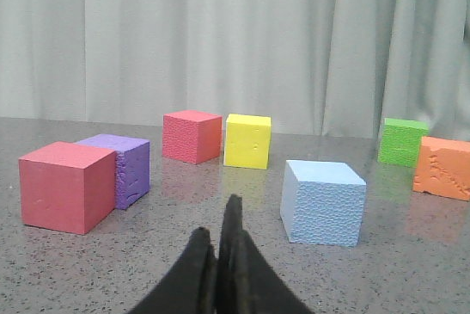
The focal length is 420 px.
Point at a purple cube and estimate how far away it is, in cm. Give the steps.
Location: (133, 150)
Edge pixels: (108, 134), (144, 193)
Size in the image = √((144 - 108)² + (193 - 134)²) = 69 px
True size ≈ 7.4 cm
Distance = focal length × true size / size in the image = 420 × 7.4 / 69 = 45.0 cm
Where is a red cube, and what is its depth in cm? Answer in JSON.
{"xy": [66, 178], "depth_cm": 35.0}
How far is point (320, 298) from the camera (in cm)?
29.7
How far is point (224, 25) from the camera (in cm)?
74.3
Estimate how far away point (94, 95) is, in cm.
77.0
